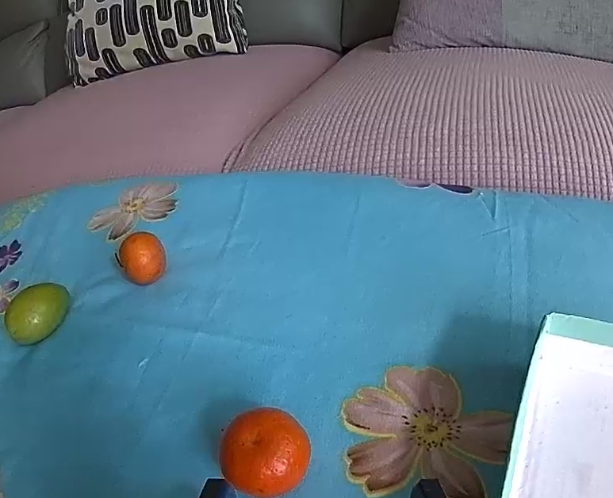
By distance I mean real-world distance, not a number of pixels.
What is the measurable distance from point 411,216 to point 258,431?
19.9 cm

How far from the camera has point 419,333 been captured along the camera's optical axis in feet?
0.82

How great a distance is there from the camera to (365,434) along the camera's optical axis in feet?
0.68

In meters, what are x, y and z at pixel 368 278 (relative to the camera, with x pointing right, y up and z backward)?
(0.037, -0.017, -0.290)

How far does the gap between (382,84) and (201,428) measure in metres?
0.47

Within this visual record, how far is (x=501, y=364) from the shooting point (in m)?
0.23

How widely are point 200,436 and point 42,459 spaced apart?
9.6cm

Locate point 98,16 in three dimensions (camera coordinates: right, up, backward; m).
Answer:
(-0.396, 0.480, -0.820)

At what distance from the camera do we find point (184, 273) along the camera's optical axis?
328 millimetres

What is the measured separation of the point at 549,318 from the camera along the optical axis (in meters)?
0.20

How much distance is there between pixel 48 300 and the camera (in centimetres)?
30.7

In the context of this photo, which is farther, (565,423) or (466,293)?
(466,293)

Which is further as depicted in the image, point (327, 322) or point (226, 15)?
point (226, 15)

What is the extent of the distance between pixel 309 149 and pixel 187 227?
0.532 feet

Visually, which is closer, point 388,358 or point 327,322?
point 388,358

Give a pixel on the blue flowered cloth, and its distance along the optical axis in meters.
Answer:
[320, 313], 0.274 meters

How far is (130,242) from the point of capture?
31.9 cm

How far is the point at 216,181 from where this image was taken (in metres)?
0.41
